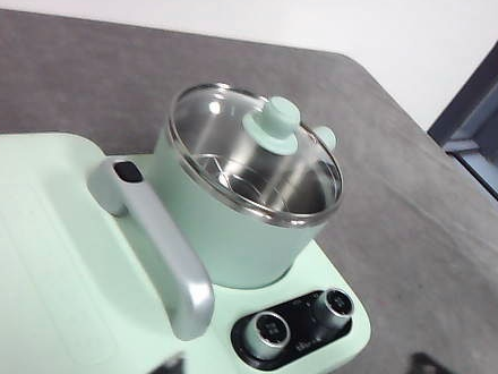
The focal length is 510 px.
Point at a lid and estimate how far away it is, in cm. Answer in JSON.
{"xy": [242, 144], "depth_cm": 41.8}
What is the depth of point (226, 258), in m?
0.407
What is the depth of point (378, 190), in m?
0.782
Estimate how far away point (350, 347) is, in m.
0.457
